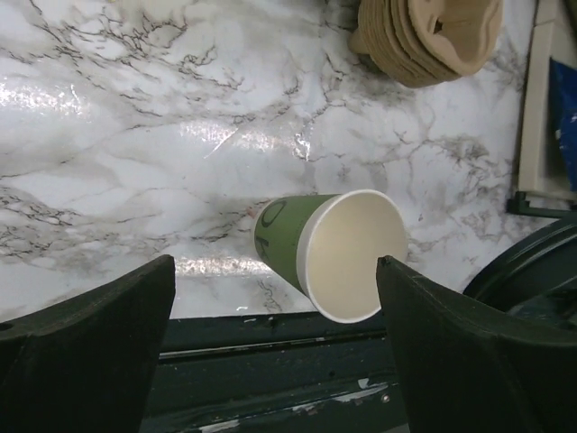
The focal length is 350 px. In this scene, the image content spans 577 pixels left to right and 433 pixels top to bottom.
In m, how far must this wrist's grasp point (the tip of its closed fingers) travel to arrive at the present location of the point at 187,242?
0.15

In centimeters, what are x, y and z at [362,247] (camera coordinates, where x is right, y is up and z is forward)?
(5.3, -2.0, 26.2)

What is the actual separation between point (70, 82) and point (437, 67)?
26.7 centimetres

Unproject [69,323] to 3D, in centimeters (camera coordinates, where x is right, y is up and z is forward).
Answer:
(-5.1, -2.4, 8.1)

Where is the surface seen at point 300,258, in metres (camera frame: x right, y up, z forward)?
(0.006, -0.023, 0.214)

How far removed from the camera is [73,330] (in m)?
0.08

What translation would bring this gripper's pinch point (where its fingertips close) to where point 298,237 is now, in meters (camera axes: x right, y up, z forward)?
(0.011, 0.008, 0.072)

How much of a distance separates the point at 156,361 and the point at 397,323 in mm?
88

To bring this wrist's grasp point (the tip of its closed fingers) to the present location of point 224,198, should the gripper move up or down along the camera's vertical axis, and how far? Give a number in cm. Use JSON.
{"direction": "up", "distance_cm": 3.8}

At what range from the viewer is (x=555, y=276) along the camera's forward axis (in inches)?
5.70

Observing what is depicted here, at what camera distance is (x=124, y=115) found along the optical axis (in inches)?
9.72

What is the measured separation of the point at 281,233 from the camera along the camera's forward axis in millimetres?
246

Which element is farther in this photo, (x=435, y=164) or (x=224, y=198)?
(x=435, y=164)

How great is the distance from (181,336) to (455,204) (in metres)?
0.36

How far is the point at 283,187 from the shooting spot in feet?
1.05

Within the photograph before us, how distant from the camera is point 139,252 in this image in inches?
10.39

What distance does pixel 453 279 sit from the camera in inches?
18.58

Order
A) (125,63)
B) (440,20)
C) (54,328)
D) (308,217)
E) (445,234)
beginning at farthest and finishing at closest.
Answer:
(445,234) > (440,20) > (125,63) > (308,217) > (54,328)

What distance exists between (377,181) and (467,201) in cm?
16.7

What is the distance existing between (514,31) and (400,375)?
21.22 inches

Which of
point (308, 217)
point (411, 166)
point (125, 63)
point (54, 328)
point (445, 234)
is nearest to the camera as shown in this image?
point (54, 328)

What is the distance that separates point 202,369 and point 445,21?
1.229 ft

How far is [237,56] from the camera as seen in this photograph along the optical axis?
0.28m

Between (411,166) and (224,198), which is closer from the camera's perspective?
(224,198)

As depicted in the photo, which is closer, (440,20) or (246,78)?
(246,78)

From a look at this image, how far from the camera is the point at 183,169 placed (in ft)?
0.89

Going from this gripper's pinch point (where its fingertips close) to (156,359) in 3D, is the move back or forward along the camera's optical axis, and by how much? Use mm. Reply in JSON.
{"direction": "back", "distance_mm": 19}
